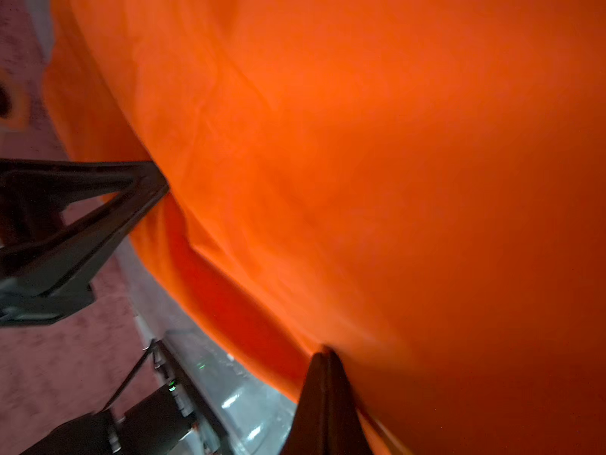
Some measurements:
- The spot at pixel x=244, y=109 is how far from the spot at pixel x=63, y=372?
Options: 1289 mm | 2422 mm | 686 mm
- 686 mm
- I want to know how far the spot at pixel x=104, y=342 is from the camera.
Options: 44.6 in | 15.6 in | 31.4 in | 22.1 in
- 22.1 in
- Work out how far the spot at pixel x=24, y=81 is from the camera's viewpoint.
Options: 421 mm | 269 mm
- 421 mm
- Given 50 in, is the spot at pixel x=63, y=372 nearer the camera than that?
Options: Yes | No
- Yes
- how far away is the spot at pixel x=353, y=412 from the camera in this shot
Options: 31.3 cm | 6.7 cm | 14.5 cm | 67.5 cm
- 6.7 cm
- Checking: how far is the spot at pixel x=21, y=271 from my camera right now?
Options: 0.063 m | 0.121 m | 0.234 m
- 0.121 m
